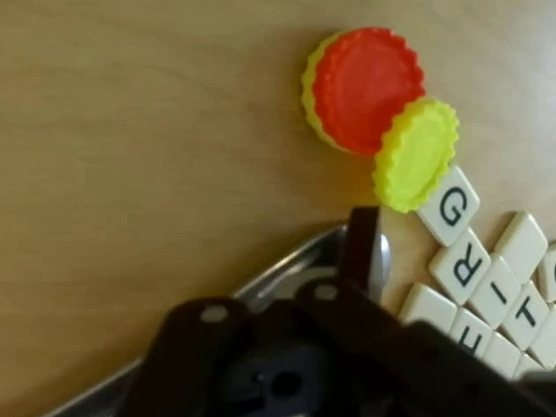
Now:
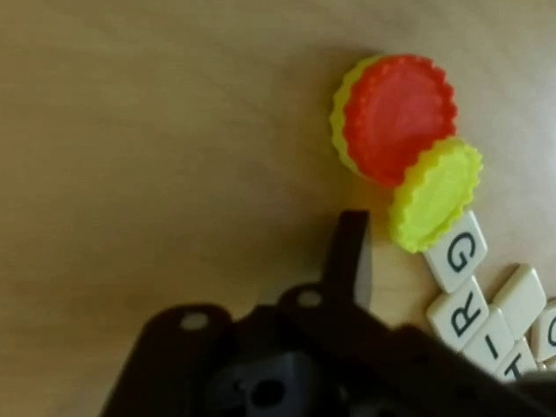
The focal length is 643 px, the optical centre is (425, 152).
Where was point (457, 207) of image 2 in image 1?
[441, 164]
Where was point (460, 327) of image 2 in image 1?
[464, 277]
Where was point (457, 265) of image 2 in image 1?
[451, 219]
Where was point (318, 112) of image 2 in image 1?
[291, 93]
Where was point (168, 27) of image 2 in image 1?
[134, 32]
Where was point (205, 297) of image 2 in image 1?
[211, 277]
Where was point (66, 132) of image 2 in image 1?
[54, 142]
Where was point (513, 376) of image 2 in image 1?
[525, 319]
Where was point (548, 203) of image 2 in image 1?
[536, 150]
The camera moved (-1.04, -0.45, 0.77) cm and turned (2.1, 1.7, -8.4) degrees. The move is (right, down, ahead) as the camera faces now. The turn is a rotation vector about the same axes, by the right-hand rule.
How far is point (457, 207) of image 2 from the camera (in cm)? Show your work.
Match in image 1: (441, 164)
Lens distortion: small
Corrected for the turn = (441, 164) rotated by (-2.1, -1.7, 8.4) degrees = (418, 188)
Disparity in x = 418 − 457 = -39 px
Pixels from centre = 418 − 425 = -7 px
Depth = (focal length × move right − pixels from centre × move ahead) / disparity = (643 × (-1.04) − (-7) × 0.77) / (-39) = (-668.72 − (-5.39)) / (-39) = -663.33 / (-39) = 17.0 cm
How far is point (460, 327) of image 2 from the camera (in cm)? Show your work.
Match in image 1: (464, 277)
Lens distortion: small
Corrected for the turn = (464, 277) rotated by (-2.1, -1.7, 8.4) degrees = (425, 304)
Disparity in x = 425 − 460 = -35 px
Pixels from centre = 425 − 425 = 0 px
Depth = (focal length × move right − pixels from centre × move ahead) / disparity = (643 × (-1.04) − 0 × 0.77) / (-35) = (-668.72 − 0) / (-35) = -668.72 / (-35) = 19.1 cm
